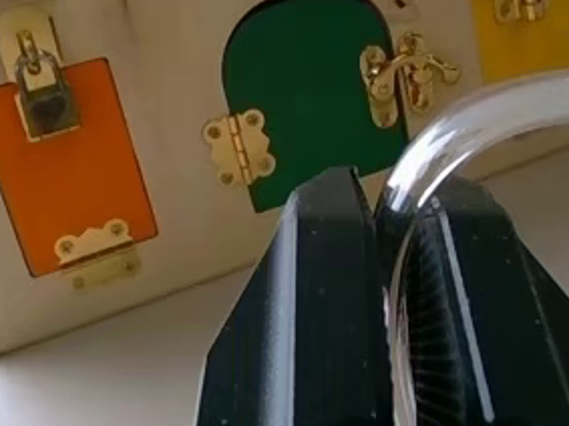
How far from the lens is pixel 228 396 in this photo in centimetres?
6.6

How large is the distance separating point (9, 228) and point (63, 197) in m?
0.02

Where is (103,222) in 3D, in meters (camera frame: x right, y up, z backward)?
(-0.066, -0.003, -0.292)

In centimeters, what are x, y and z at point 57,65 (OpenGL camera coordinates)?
(-7.7, 5.0, -26.7)

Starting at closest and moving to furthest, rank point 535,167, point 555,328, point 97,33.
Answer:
point 555,328 < point 97,33 < point 535,167

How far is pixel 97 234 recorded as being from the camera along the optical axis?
29.2 centimetres

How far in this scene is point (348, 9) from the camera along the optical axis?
0.29 metres

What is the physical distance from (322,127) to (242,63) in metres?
0.04

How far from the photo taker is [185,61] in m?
0.28

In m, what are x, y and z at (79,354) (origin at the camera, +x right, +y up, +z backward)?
(-0.072, -0.049, -0.286)

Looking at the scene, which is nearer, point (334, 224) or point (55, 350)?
point (334, 224)

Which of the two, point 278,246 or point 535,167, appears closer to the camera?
point 278,246

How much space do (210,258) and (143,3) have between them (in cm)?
10.1

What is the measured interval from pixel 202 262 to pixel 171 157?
45 millimetres

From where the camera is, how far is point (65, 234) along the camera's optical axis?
0.29 m

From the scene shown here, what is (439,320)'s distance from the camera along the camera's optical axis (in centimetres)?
7.2

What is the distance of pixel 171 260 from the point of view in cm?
30.6

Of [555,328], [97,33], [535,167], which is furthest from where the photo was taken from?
[535,167]

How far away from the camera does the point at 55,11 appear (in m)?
0.26

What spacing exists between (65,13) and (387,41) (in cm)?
11.9

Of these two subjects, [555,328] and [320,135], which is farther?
[320,135]

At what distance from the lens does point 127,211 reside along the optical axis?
0.960ft

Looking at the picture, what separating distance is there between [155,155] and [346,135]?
0.07 m
